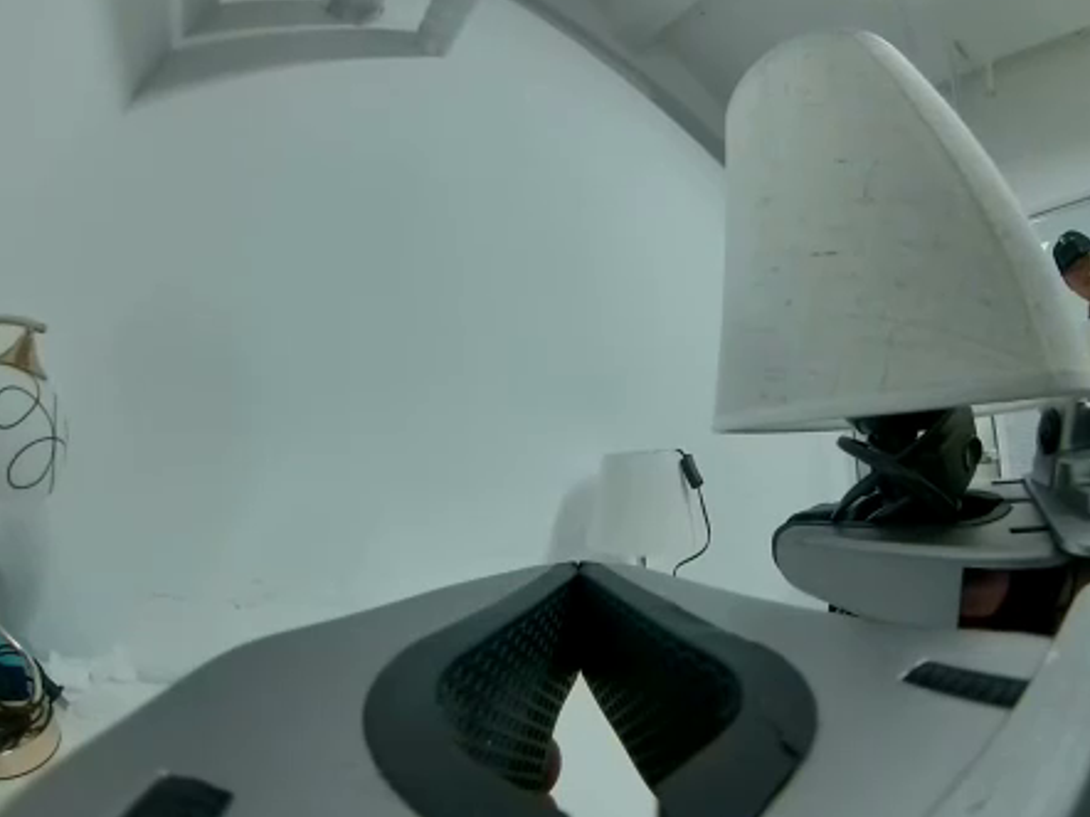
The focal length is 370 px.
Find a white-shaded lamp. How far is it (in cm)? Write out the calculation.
Location: (644, 517)
Edges: (595, 509), (694, 503)
Size in the image = √((694 - 595)² + (509 - 503)²) = 99 px
True size ≈ 17.0 cm
Distance = focal length · true size / size in the image = 370 · 17.0 / 99 = 63.5 cm
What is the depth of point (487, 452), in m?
0.632
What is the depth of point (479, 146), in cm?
73.1
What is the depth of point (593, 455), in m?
0.783
